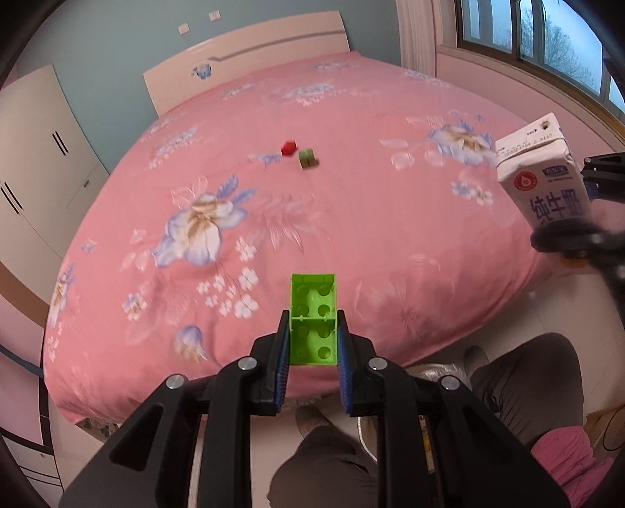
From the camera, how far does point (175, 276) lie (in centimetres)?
34.2

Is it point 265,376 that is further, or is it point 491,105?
point 491,105

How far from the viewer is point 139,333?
0.915ft

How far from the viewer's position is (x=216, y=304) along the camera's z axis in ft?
0.983

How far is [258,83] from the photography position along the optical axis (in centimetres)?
116.2

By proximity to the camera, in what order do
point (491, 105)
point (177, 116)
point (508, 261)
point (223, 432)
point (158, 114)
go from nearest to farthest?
point (223, 432)
point (508, 261)
point (491, 105)
point (177, 116)
point (158, 114)

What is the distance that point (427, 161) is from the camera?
1.280 ft

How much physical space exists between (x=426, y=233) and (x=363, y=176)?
16.1 centimetres

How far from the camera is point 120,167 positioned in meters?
0.855

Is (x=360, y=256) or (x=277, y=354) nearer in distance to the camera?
(x=277, y=354)

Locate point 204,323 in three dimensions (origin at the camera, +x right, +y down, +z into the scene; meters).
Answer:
(-0.146, 0.083, 0.285)

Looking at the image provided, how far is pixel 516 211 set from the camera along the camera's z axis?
0.295 m

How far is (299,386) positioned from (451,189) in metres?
0.378

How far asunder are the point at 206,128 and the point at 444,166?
0.857m

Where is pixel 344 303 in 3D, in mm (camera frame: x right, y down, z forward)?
(34, 50, 275)

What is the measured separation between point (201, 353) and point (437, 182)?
44.1 centimetres

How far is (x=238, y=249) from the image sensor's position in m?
0.333
